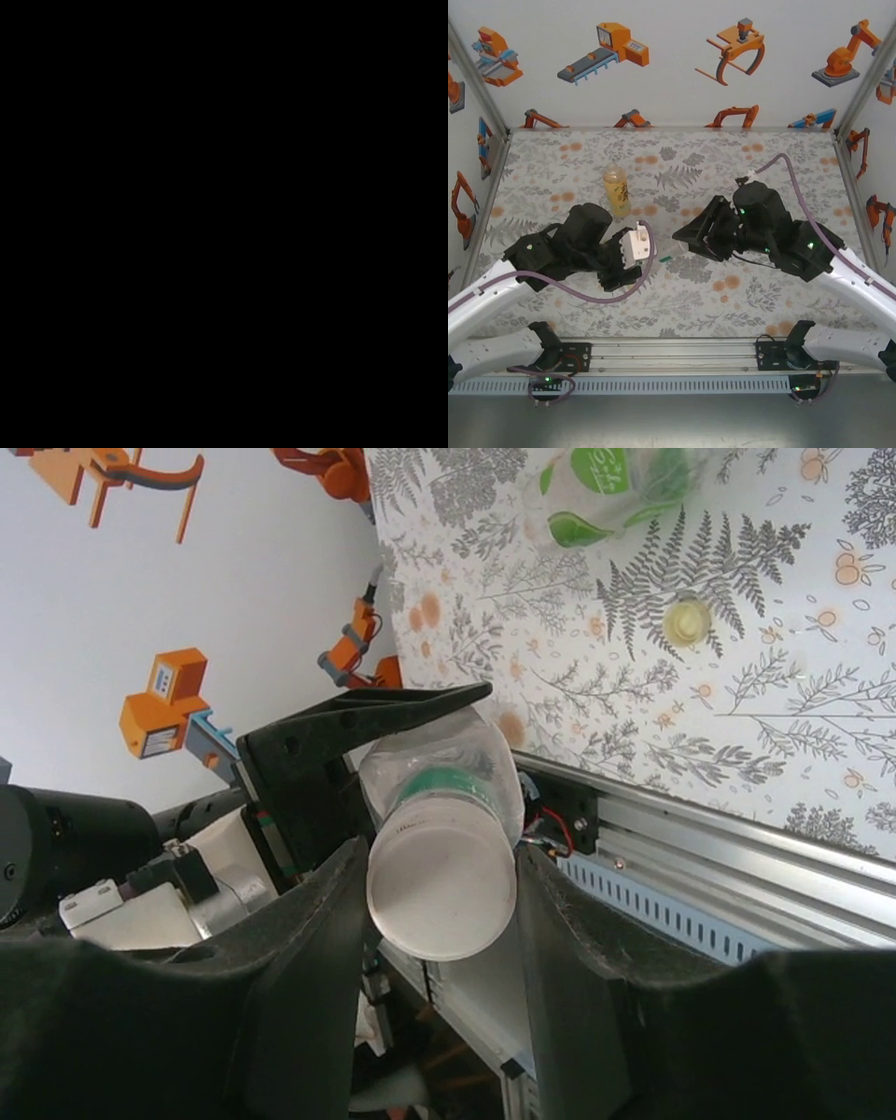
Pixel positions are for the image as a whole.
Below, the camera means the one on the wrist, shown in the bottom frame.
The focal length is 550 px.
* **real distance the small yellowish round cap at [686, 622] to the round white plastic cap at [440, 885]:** 0.330 m.
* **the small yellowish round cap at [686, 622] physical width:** 0.032 m.
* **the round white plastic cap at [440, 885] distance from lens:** 0.135 m.
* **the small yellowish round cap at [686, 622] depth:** 0.383 m.
